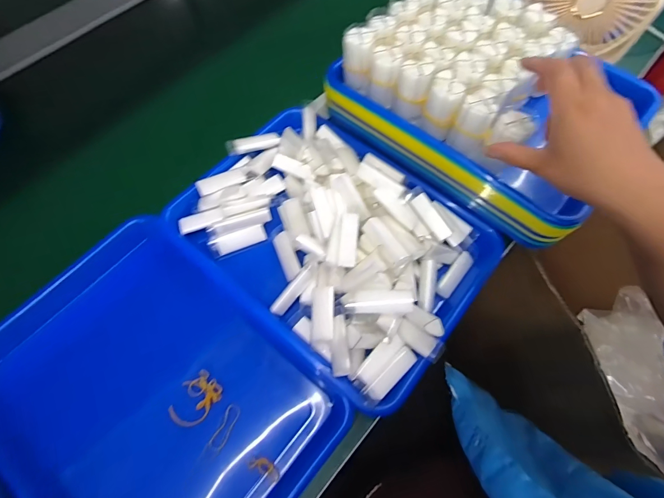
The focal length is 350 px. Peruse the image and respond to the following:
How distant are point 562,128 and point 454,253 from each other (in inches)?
6.36

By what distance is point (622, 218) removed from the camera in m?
0.266

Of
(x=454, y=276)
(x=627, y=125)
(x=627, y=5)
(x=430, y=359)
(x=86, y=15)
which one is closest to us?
(x=627, y=125)

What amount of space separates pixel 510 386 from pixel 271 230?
41.2cm

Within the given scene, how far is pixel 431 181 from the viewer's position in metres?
0.410

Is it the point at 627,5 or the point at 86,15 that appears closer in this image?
the point at 627,5

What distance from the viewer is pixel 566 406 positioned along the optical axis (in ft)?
1.461

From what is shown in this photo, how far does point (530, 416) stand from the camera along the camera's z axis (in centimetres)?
47.9

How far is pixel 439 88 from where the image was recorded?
1.160 feet

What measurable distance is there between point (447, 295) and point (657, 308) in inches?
6.97

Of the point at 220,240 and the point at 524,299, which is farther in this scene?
the point at 524,299

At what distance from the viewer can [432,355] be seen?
1.079ft

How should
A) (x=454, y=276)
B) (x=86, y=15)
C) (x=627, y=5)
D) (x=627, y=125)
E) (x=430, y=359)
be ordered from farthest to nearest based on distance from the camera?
(x=86, y=15), (x=627, y=5), (x=454, y=276), (x=430, y=359), (x=627, y=125)

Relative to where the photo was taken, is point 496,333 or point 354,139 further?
point 496,333

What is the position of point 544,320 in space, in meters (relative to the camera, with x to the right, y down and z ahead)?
(0.289, 0.097, 0.471)

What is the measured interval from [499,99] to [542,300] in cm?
28.1

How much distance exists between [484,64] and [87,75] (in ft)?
2.559

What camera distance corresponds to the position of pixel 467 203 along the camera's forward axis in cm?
39.8

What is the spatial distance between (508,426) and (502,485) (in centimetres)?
17.6

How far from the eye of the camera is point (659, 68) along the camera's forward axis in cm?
130.5

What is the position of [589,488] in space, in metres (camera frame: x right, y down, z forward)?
(0.197, 0.182, 0.264)

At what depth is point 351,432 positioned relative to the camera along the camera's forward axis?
13.37 inches

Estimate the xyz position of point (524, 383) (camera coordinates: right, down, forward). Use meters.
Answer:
(0.274, 0.191, 0.491)
